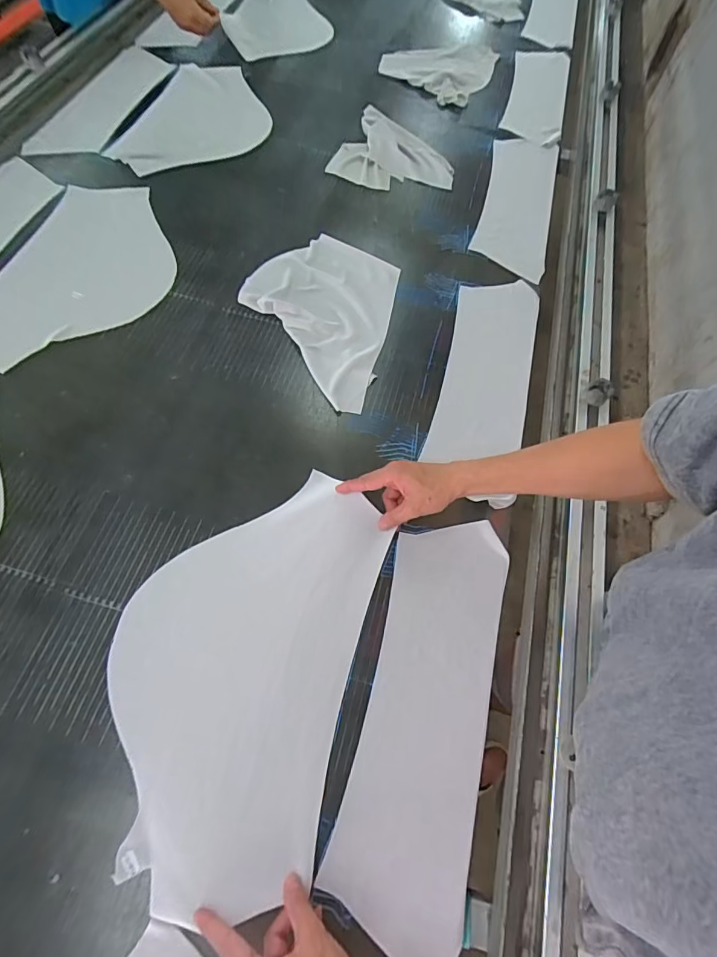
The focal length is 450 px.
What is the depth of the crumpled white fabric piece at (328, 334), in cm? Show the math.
Endpoints: (246, 279), (362, 409)
Real size ~ 30.2 cm
Size in the image = sqrt((362 - 246)**2 + (409 - 279)**2) = 174 px
Depth = focal length * real size / size in the image = 450 * 30.2 / 174 = 78.1 cm
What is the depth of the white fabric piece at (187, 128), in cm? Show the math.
Endpoints: (102, 155), (271, 120)
Real size ~ 37.4 cm
Size in the image = sqrt((271 - 102)**2 + (155 - 120)**2) = 173 px
Depth = focal length * real size / size in the image = 450 * 37.4 / 173 = 97.3 cm
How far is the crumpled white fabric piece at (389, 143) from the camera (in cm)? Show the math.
Endpoints: (361, 124), (452, 186)
Real size ~ 24.1 cm
Size in the image = sqrt((452 - 361)**2 + (186 - 124)**2) = 110 px
Depth = focal length * real size / size in the image = 450 * 24.1 / 110 = 98.6 cm
